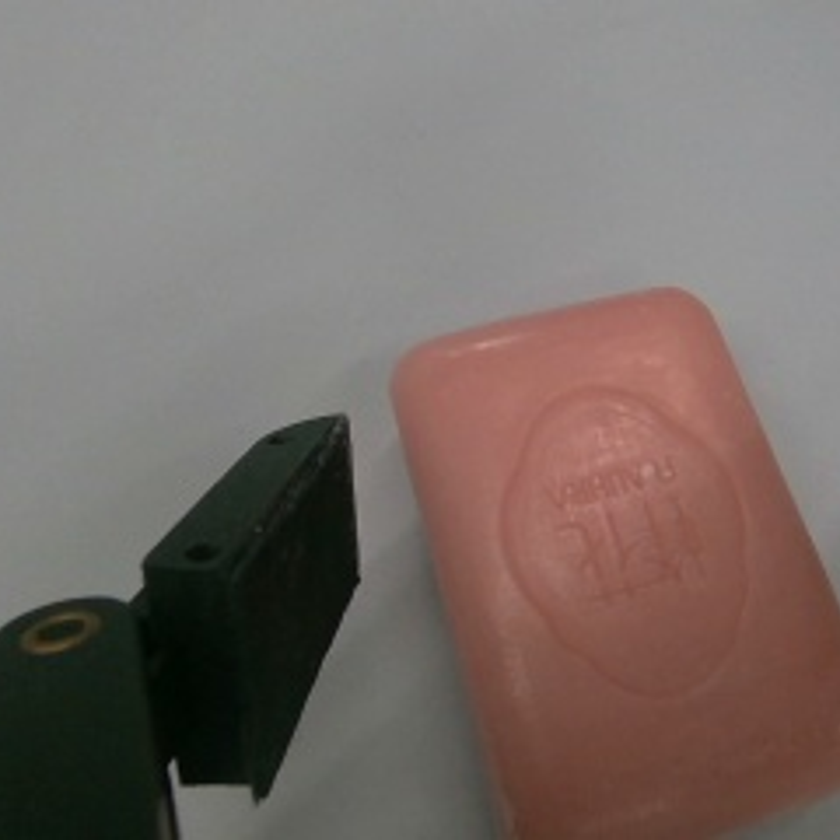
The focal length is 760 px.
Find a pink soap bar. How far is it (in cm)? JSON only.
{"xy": [677, 708], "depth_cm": 9.6}
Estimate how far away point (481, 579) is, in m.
0.10
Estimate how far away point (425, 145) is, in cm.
16.5
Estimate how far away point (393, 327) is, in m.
0.15
